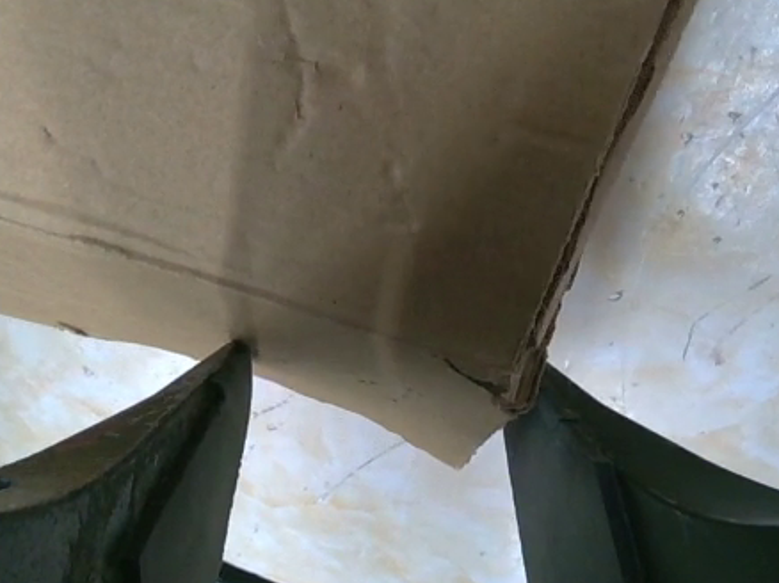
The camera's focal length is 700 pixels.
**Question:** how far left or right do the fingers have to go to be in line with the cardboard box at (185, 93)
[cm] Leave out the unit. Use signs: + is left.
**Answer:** 2.8

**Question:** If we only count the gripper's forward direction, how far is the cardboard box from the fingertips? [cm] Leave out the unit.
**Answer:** 1.0

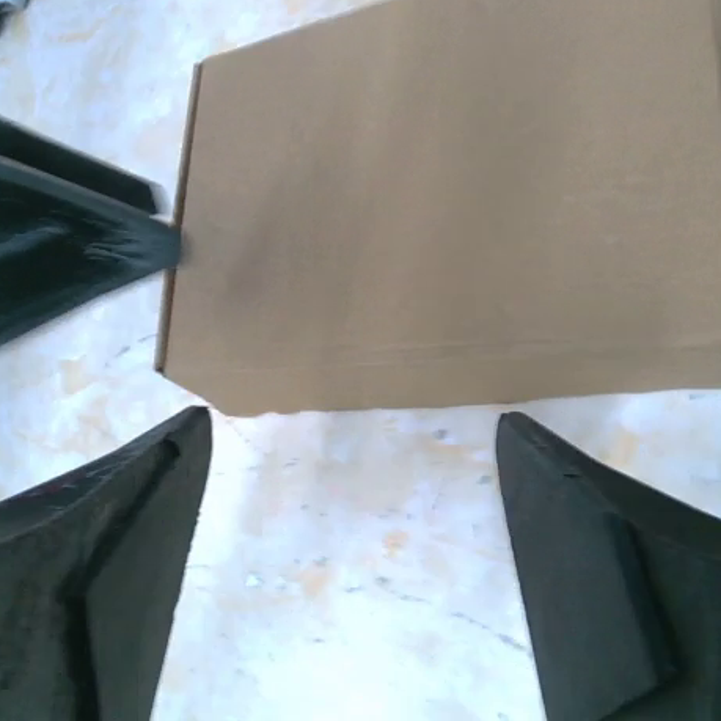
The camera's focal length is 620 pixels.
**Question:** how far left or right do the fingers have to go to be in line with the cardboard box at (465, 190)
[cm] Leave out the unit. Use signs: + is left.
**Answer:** -4.6

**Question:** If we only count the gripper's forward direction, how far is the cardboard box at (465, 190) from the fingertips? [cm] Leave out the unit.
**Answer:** 13.2

